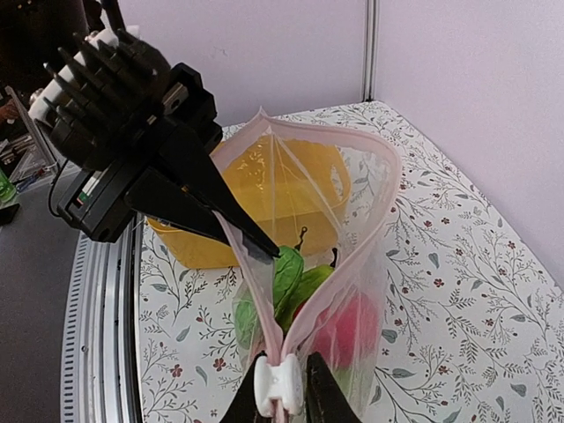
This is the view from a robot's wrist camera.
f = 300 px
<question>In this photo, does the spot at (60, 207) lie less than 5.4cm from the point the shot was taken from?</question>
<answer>No.</answer>
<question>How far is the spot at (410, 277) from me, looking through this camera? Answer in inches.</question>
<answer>Approximately 17.2in.</answer>
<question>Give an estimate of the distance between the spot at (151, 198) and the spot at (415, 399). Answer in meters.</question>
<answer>Roughly 0.381m in a straight line.</answer>
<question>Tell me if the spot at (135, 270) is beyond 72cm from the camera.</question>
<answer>No.</answer>
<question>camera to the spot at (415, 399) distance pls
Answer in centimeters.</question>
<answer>30.5cm, roughly.</answer>
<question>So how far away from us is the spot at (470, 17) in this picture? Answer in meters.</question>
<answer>Somewhere near 0.440m.</answer>
